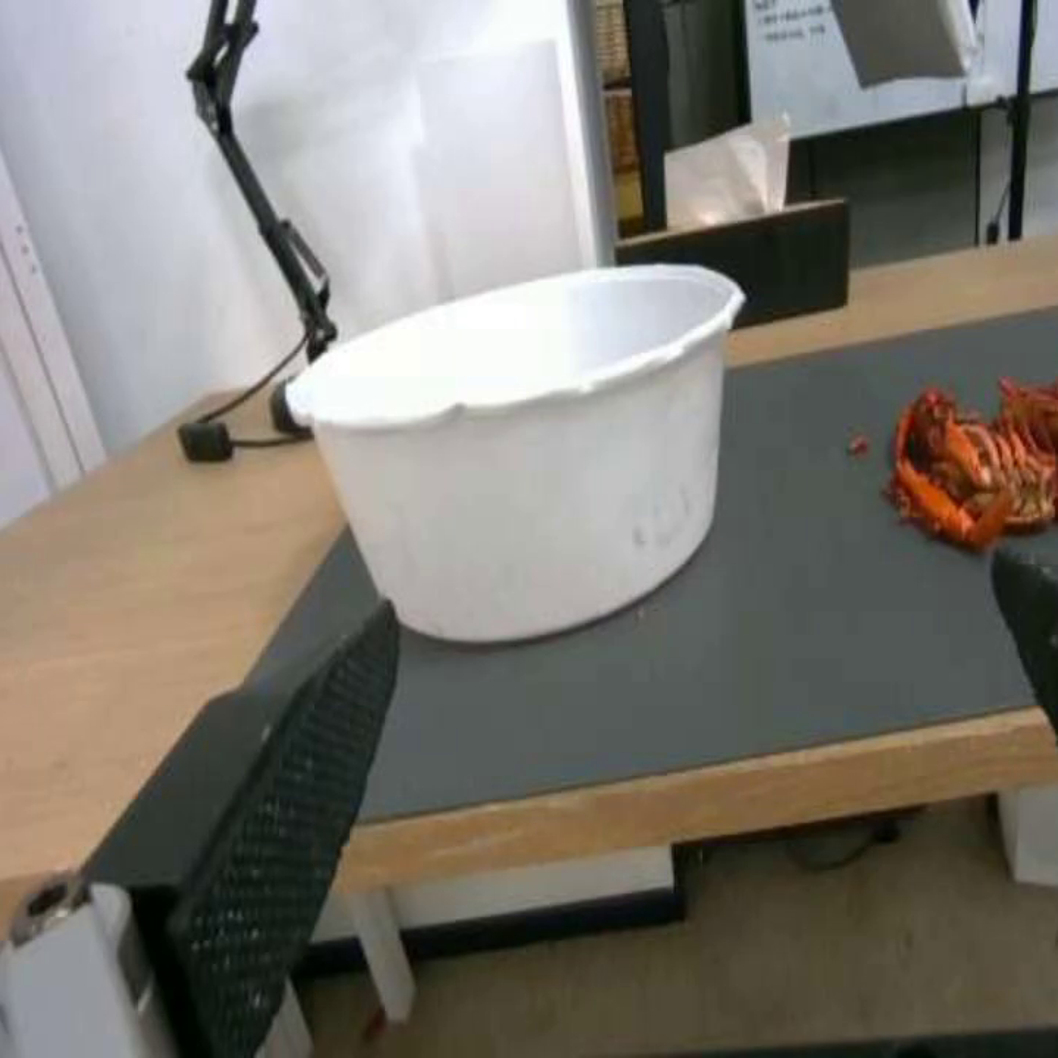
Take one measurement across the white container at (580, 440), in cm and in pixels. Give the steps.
Real size ≈ 17.9 cm
Opposite edges: (349, 518), (720, 394)
Apparent size = √((720 − 349)² + (518 − 394)²) = 391 px
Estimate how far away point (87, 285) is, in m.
0.825
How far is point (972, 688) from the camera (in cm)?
26.9
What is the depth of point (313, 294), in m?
0.671
